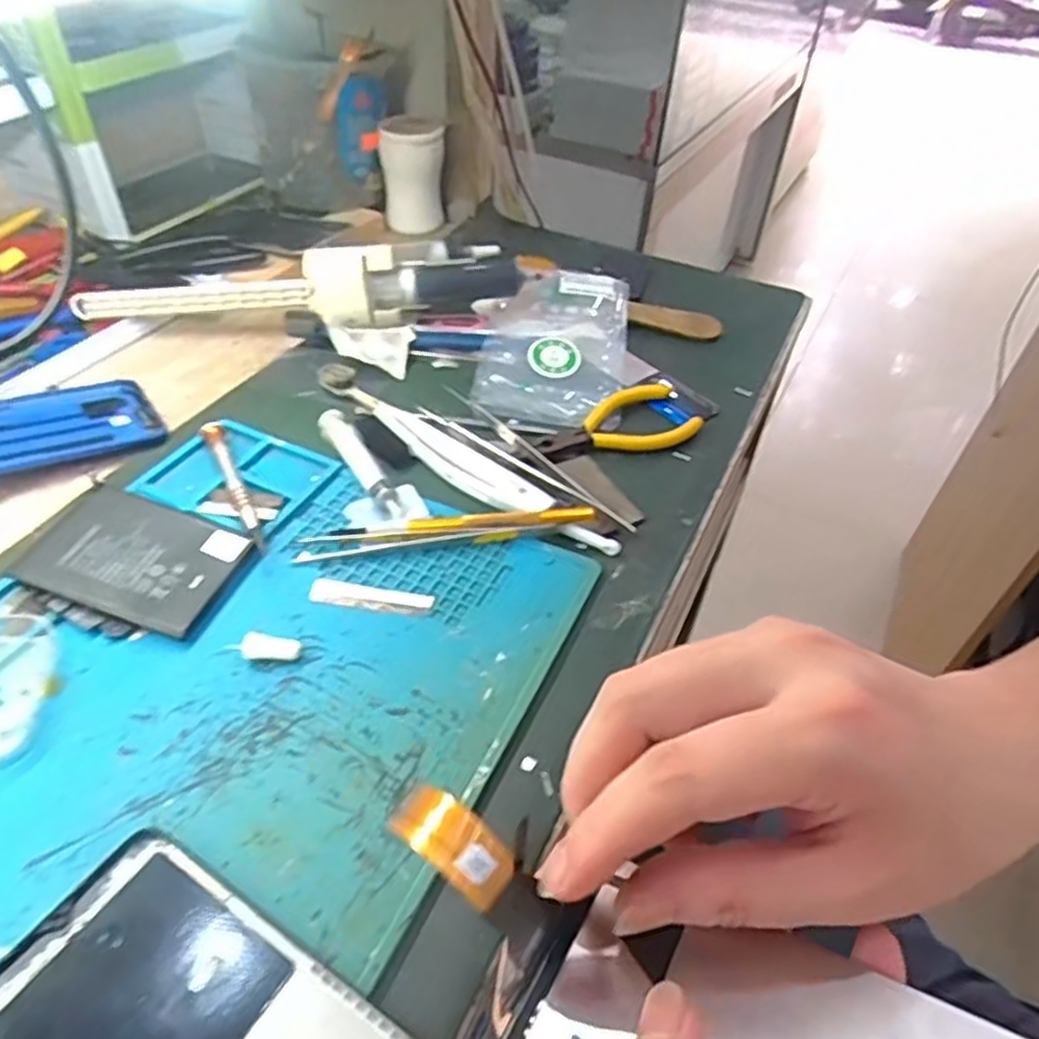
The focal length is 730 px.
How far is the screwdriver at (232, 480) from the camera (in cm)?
39.4
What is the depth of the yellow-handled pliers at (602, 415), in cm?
44.9
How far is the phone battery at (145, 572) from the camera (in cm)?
34.8
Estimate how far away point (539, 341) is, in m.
0.50
